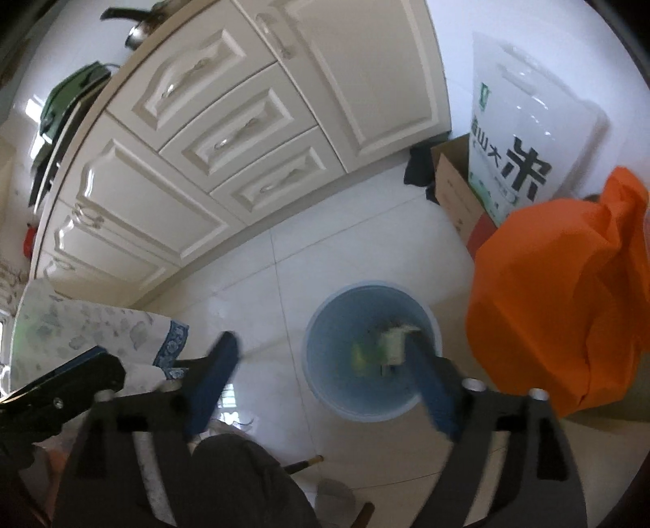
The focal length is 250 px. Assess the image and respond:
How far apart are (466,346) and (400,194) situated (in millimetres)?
507

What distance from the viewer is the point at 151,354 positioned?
0.333 meters

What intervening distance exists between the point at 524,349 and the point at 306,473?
0.690 metres

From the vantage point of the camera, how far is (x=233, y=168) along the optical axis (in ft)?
2.226

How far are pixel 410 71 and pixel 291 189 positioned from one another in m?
0.538

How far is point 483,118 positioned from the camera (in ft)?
1.062

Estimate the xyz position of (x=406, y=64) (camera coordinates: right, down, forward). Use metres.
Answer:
(0.231, -0.534, 0.474)

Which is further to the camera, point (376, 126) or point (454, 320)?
point (376, 126)

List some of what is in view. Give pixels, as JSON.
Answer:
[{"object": "pale green-and-white packet", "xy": [392, 345]}]

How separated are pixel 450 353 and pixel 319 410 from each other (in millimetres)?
389

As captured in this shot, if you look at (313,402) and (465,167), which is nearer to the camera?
(465,167)

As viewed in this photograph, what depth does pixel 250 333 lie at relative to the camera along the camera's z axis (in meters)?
0.834

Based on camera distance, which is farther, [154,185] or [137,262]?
[137,262]

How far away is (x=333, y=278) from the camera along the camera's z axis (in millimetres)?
767

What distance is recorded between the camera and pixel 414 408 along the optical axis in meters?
0.525

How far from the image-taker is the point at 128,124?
0.430 metres

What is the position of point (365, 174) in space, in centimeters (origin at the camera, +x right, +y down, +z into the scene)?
(16.0, -32.0, 82.1)

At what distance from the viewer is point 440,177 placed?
1.925ft
